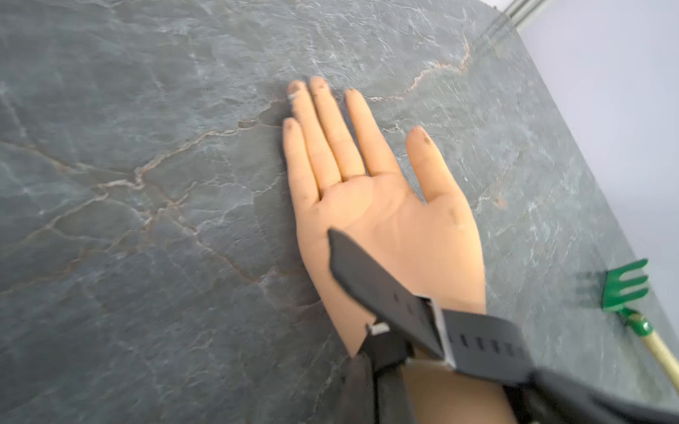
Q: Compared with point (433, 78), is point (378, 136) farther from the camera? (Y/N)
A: N
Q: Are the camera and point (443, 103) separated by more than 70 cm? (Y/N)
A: N
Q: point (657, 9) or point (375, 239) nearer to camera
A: Point (375, 239)
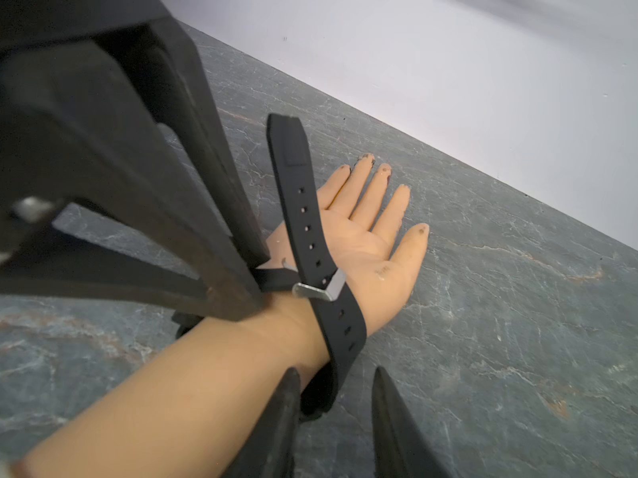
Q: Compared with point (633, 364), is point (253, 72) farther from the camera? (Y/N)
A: Y
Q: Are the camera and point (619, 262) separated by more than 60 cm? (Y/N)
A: N
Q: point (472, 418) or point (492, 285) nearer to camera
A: Point (472, 418)
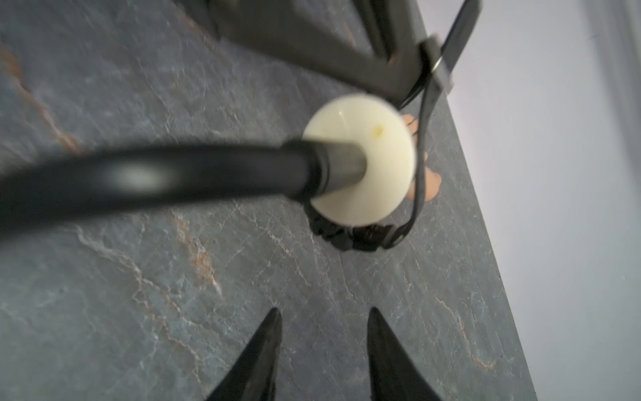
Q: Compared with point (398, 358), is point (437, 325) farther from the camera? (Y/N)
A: Y
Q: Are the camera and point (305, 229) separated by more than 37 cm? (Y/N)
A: N
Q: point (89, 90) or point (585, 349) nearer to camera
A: Point (89, 90)
